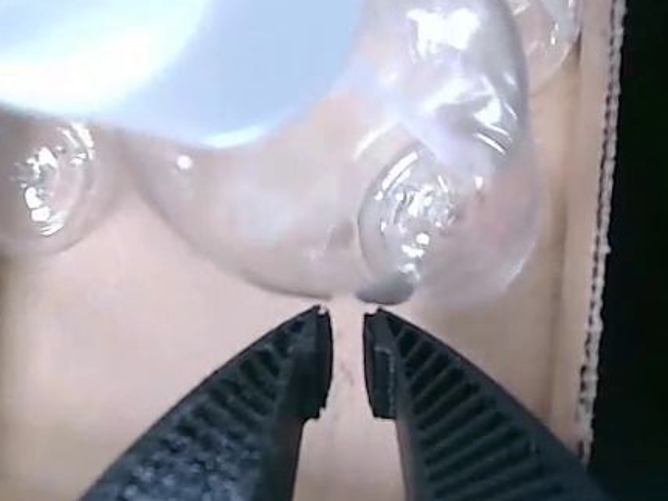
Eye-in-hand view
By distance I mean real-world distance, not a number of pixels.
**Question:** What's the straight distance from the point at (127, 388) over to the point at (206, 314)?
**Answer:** 2.6 cm

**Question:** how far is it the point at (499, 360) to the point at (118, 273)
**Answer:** 9.1 cm

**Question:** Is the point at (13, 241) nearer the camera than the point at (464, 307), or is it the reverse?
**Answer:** The point at (464, 307)

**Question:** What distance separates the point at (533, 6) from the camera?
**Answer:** 14.3 cm

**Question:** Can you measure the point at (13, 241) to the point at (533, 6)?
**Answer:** 13.5 cm

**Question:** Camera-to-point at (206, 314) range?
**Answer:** 16.3 cm

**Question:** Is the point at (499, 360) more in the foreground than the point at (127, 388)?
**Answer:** Yes

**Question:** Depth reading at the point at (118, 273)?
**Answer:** 17.1 cm

